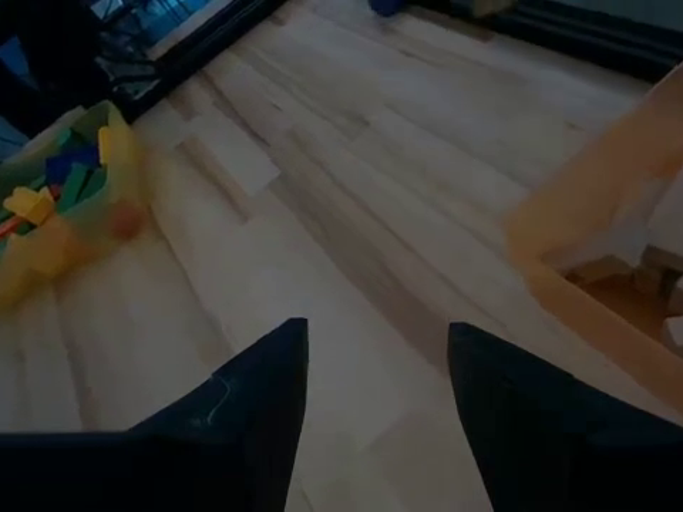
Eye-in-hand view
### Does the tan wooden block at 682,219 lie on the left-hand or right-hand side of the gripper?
right

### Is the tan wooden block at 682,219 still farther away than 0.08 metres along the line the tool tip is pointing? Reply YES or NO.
YES.

